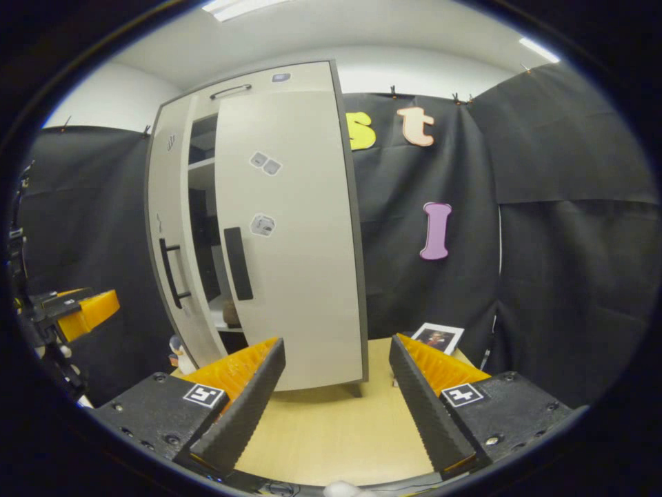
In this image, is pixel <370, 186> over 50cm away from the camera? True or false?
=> True.
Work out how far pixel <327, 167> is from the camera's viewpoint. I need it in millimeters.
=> 394mm.
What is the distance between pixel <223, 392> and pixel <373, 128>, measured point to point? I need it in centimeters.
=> 113.6cm.
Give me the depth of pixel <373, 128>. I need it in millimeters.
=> 902mm.
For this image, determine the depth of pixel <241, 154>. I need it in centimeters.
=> 36.7cm.
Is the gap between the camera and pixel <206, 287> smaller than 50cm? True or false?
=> False.
